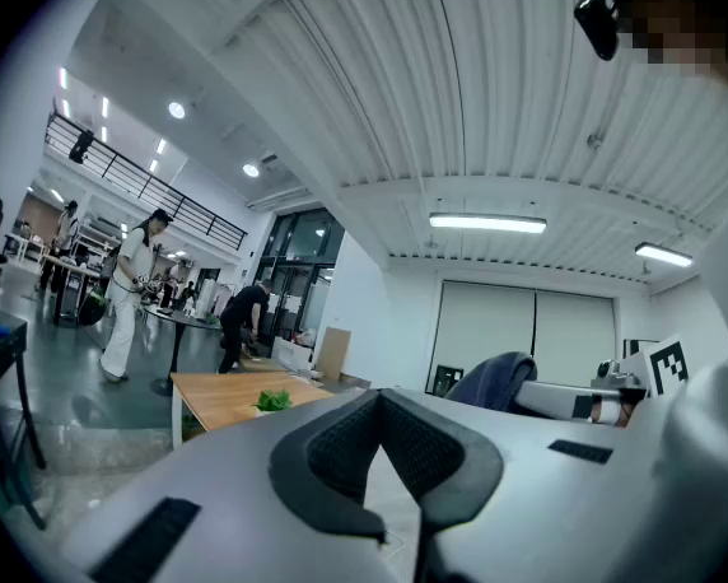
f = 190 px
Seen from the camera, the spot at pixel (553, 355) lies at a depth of 2.45 meters.
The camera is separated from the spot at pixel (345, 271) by 4.48 meters.
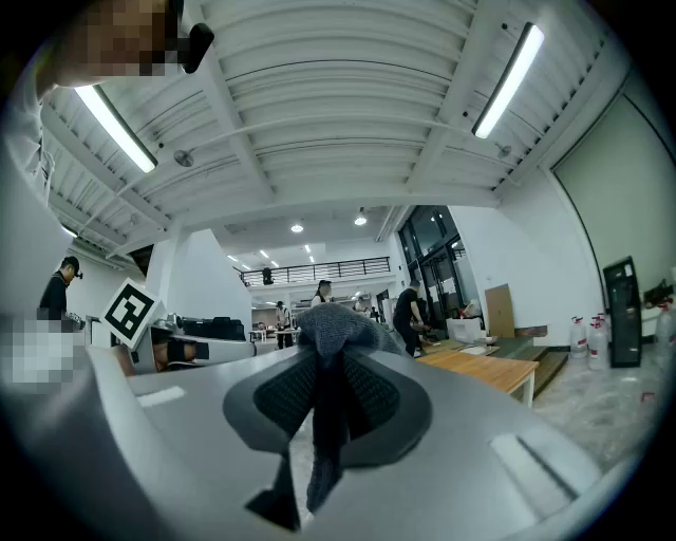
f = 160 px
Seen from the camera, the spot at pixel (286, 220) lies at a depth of 7.47 meters.
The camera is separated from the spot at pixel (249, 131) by 1.09 meters.
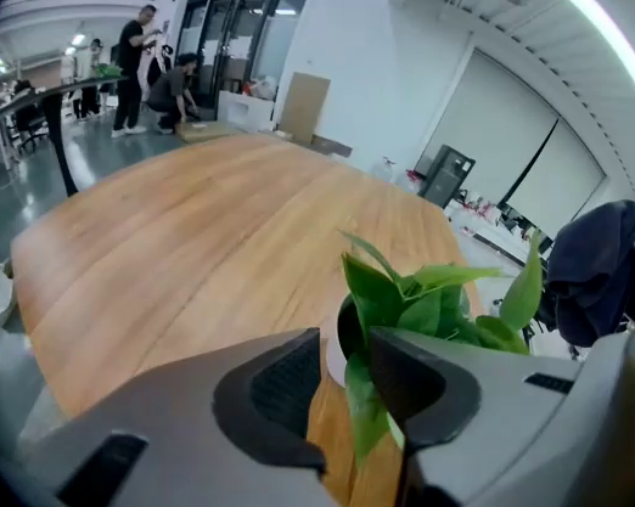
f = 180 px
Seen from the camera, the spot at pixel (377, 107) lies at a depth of 2.06 meters.
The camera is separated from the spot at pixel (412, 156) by 2.29 meters.
